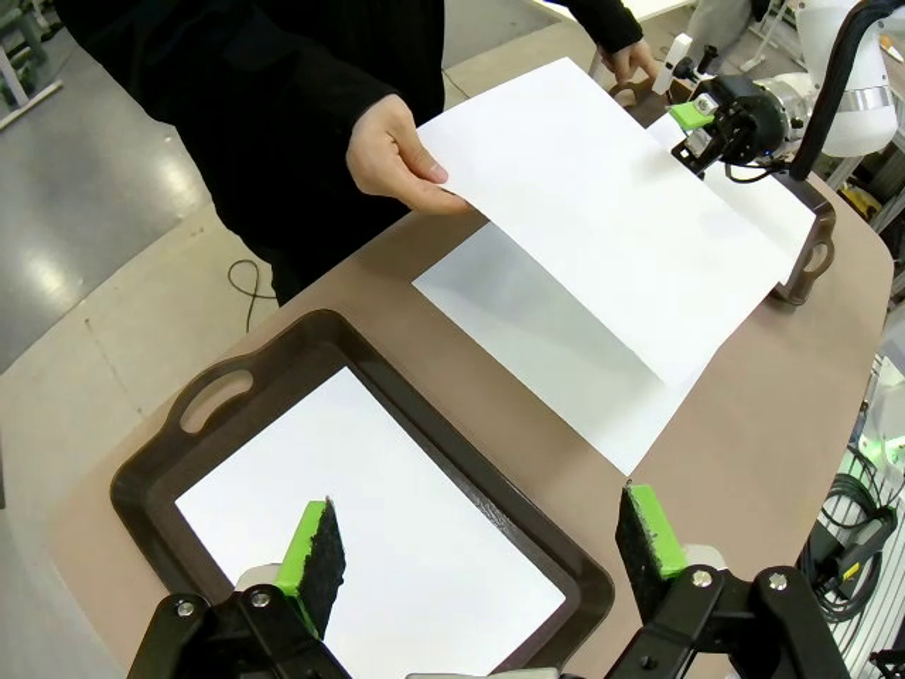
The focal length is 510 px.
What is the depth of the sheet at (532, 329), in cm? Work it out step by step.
Physical size: about 29.6 cm
Edge pixels: (440, 263), (665, 425)
Size in the image = sqrt((665 - 440)^2 + (425 - 263)^2) = 277 px
Distance from the camera = focal length * physical size / size in the image = 510 * 29.6 / 277 = 54.5 cm
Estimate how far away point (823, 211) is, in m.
0.65
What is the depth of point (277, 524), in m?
0.42
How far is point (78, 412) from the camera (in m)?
1.30
